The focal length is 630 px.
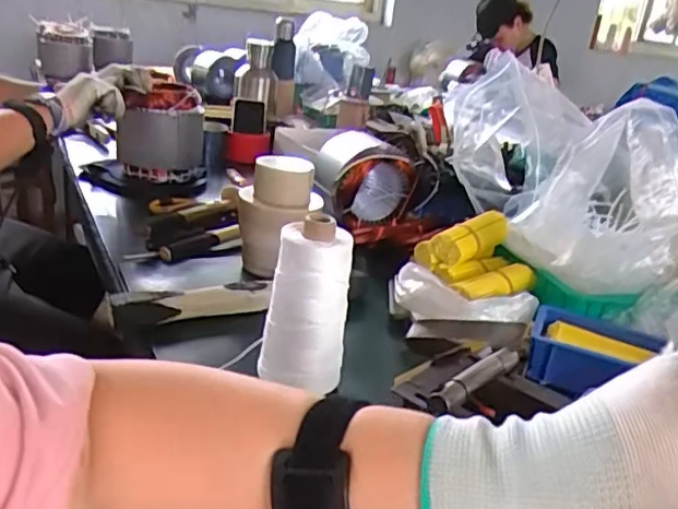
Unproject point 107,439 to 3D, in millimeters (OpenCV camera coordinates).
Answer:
(-112, 90, 302)

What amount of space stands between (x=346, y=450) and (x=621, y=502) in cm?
10.9

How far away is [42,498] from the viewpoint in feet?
0.871

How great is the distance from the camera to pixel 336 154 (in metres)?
1.151

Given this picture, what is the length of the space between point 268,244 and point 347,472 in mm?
591

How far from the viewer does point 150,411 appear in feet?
0.989

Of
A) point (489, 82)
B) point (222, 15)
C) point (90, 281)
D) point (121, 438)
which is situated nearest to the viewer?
point (121, 438)

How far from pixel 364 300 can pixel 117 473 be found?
1.822 ft

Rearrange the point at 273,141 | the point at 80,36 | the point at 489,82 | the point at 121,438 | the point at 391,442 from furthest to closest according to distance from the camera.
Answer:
the point at 80,36 → the point at 273,141 → the point at 489,82 → the point at 121,438 → the point at 391,442

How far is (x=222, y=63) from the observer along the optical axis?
2088 millimetres

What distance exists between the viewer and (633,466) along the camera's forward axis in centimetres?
22.6

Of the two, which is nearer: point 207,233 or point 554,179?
point 554,179

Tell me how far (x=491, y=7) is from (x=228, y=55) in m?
1.112

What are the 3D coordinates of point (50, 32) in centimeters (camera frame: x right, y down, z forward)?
(-113.4, -87.4, 244.6)

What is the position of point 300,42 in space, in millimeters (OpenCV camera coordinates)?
(-148, -816, 2416)

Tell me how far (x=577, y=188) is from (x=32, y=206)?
2.459 m

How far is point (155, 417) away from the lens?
300 mm

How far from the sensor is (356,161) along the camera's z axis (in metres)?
0.988

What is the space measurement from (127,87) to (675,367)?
1088 mm

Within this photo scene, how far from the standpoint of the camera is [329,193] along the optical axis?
103.1cm

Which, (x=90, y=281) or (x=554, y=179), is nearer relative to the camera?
(x=554, y=179)

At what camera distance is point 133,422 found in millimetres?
301

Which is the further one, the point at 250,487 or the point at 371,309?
the point at 371,309
